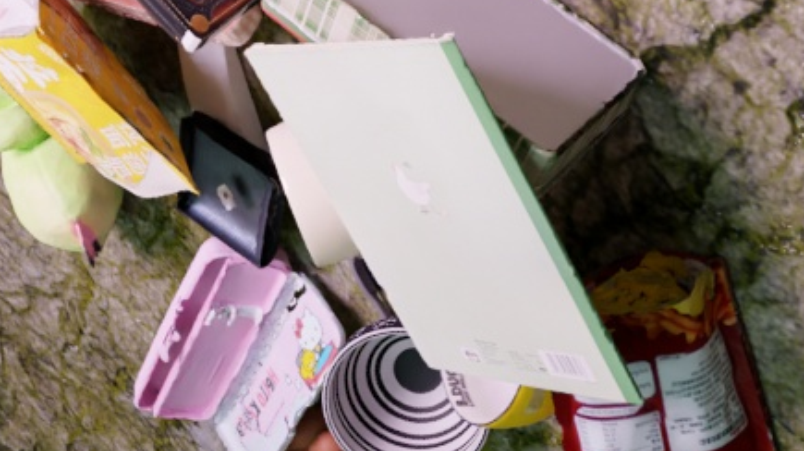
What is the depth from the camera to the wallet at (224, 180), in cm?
125.1
